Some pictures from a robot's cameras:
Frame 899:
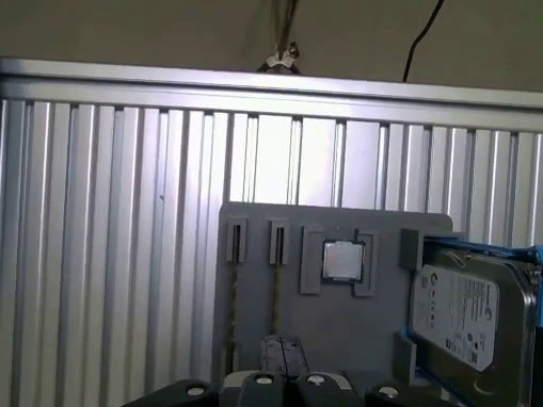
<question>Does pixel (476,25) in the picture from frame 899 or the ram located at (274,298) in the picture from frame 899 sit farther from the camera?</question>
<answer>Pixel (476,25) in the picture from frame 899.</answer>
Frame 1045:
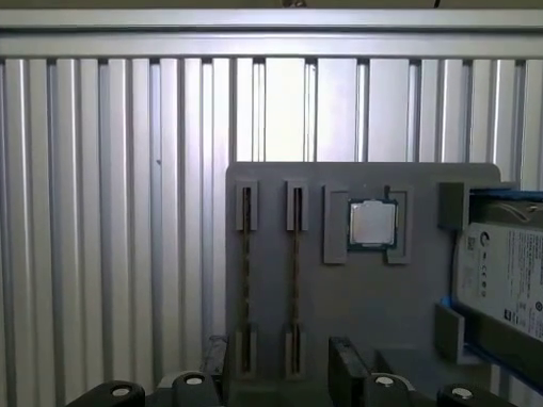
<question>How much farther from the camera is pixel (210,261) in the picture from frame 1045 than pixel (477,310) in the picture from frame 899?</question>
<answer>50 millimeters.</answer>
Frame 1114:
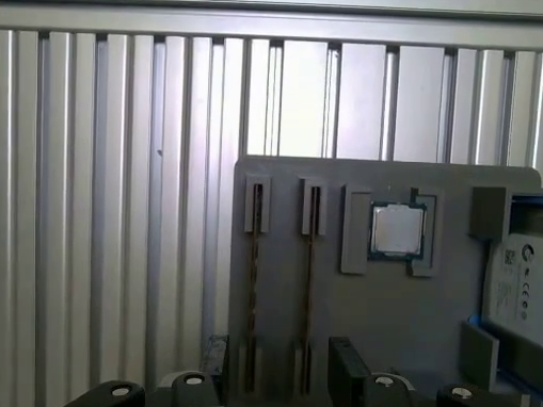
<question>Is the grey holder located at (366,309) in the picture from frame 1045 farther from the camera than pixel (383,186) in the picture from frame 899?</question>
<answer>No.</answer>
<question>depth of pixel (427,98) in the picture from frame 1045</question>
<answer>About 327 millimeters.</answer>
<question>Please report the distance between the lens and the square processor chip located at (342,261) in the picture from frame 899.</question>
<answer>About 361 millimeters.</answer>
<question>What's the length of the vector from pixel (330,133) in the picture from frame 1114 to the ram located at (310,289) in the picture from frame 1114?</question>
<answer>About 106 millimeters.</answer>
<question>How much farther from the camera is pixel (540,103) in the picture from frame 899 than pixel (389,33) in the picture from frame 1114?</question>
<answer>102 millimeters.</answer>
